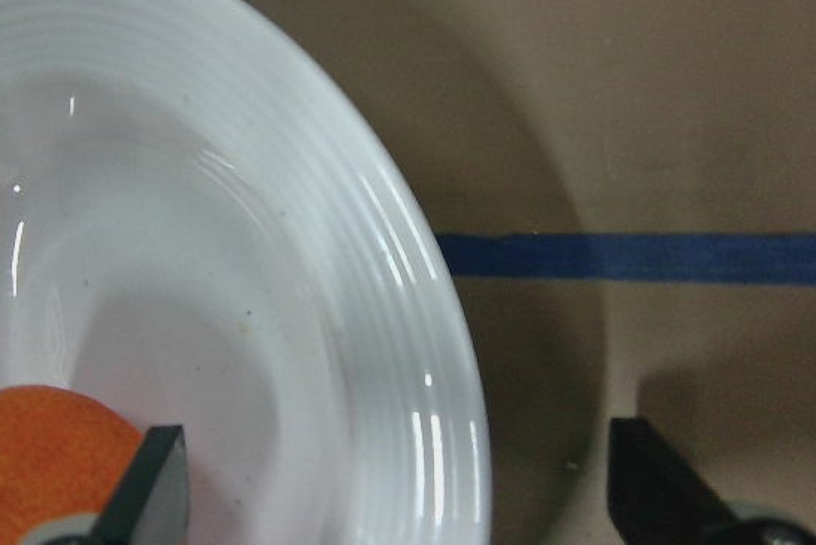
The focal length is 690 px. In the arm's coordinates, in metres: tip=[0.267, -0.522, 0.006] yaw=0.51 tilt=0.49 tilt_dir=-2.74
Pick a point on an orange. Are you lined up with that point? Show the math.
Orange: at (26, 456)
Where the gripper would land: (392, 436)
Gap right in the picture ≈ -0.080 m
Gap up in the picture ≈ -0.006 m
Picture right, in the arm's axes = (cos(yaw), sin(yaw)) = (cos(0.51), sin(0.51)) = (0.873, 0.488)
Picture up, in the arm's axes = (-sin(yaw), cos(yaw)) = (-0.488, 0.873)
Move = gap right × picture right + gap up × picture up = -0.080 × (0.873, 0.488) + (-0.006) × (-0.488, 0.873) = (-0.067, -0.044) m
Target = tip + move = (0.267, -0.522) + (-0.067, -0.044) = (0.200, -0.566) m
Distance to move = √((-0.067)² + (-0.044)²) = 0.080 m
Lined up (within 0.02 m)? 0.080 ≥ 0.02, so no
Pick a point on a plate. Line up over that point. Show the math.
Plate: at (127, 205)
Where the gripper would land: (392, 436)
Gap right in the picture ≈ -0.079 m
Gap up in the picture ≈ 0.052 m
Picture right, in the arm's axes = (cos(yaw), sin(yaw)) = (cos(0.51), sin(0.51)) = (0.873, 0.488)
Picture up, in the arm's axes = (-sin(yaw), cos(yaw)) = (-0.488, 0.873)
Move = gap right × picture right + gap up × picture up = -0.079 × (0.873, 0.488) + 0.052 × (-0.488, 0.873) = (-0.094, 0.007) m
Target = tip + move = (0.267, -0.522) + (-0.094, 0.007) = (0.173, -0.515) m
Distance to move = √((-0.094)² + 0.007²) = 0.094 m
Already lined up (within 0.02 m)? 0.094 ≥ 0.02, so no
